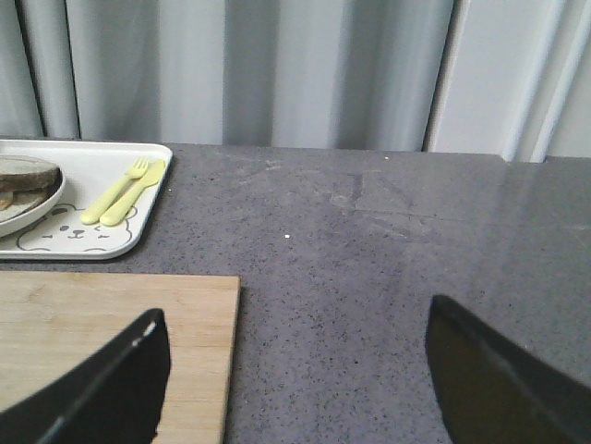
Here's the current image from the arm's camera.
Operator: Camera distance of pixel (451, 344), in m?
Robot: 0.100 metres
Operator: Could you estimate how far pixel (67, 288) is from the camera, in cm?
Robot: 40.0 centimetres
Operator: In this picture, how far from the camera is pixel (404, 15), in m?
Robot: 0.634 metres
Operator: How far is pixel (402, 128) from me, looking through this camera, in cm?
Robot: 71.8 centimetres
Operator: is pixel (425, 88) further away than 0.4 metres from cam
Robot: yes
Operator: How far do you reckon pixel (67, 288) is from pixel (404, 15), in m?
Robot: 0.540 metres
